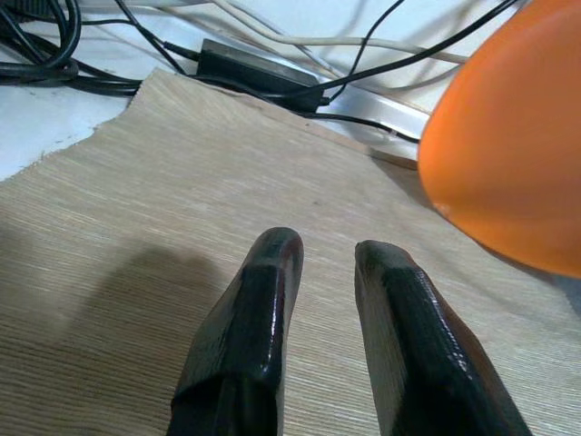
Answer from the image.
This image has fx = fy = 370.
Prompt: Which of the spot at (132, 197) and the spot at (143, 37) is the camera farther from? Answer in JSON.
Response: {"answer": "spot at (143, 37)"}

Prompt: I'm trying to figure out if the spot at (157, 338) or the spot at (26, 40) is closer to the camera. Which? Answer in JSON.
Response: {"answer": "spot at (157, 338)"}

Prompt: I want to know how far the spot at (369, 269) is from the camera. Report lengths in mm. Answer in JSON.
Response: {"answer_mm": 85}

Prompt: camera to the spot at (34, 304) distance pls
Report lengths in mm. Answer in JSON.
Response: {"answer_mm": 127}

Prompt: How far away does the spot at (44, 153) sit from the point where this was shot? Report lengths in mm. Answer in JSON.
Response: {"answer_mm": 198}

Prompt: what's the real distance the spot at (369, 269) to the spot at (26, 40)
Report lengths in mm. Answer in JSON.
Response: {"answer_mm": 304}

